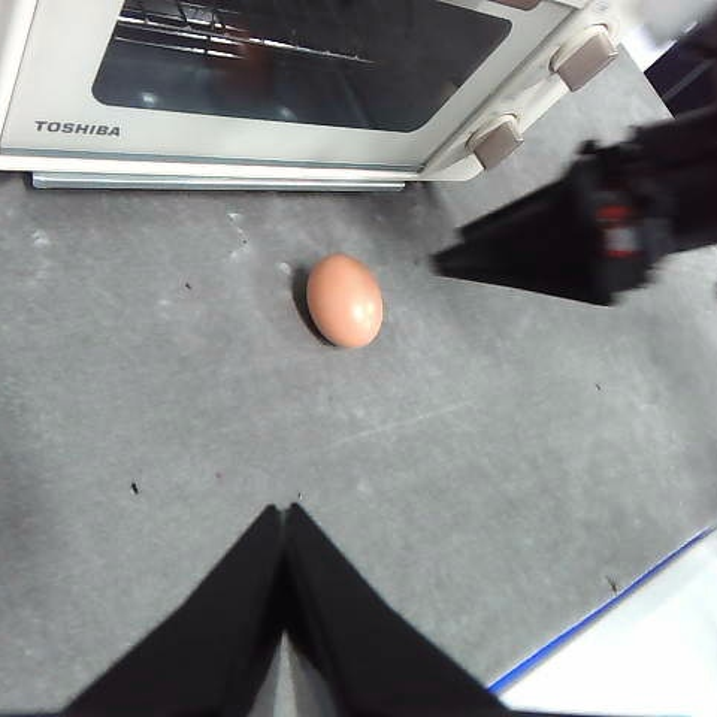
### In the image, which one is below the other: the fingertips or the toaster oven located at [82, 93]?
The fingertips.

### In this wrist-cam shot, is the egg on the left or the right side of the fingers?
Right.

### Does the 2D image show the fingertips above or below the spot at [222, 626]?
Above.

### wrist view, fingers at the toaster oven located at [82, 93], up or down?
Up.

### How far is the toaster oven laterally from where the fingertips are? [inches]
3 inches left.

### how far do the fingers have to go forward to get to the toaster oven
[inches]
Approx. 8 inches.

